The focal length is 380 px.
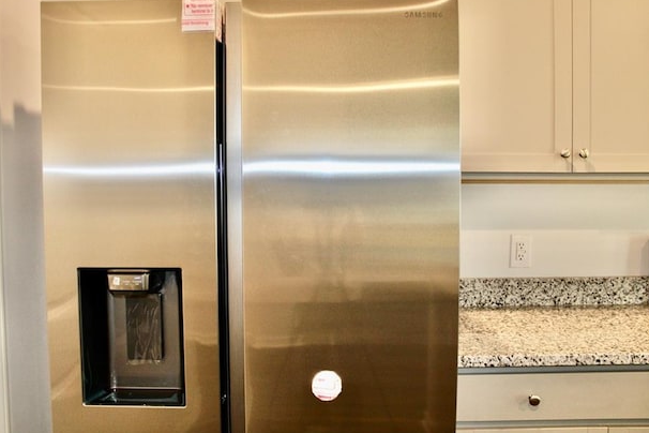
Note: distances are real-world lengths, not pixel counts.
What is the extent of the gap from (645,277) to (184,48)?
1876 millimetres

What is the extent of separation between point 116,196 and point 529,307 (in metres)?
1.50

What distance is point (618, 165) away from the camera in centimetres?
128

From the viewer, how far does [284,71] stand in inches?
30.5

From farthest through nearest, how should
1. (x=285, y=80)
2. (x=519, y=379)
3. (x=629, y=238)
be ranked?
(x=629, y=238), (x=519, y=379), (x=285, y=80)

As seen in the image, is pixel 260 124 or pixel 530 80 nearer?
pixel 260 124

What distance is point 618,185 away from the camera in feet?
5.07

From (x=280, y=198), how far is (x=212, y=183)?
144 mm

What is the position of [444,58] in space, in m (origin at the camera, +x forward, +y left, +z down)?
(0.77, -0.25, -0.32)

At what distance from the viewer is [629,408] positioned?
1.04m

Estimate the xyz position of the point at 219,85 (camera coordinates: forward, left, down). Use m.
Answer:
(0.80, 0.23, -0.28)

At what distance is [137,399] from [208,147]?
22.8 inches

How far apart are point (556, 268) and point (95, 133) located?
166 centimetres

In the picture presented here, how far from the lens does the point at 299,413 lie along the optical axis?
813 mm

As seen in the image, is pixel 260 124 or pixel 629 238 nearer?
pixel 260 124

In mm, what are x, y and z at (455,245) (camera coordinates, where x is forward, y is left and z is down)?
(788, -273, 61)

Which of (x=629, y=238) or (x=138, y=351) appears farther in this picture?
(x=629, y=238)

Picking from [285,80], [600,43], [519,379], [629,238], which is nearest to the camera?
[285,80]

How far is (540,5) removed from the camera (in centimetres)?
125

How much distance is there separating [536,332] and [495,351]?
242mm

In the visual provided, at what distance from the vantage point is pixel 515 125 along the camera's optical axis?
1.27 m

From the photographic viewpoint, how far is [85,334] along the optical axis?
2.69ft

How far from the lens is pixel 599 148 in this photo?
128 cm
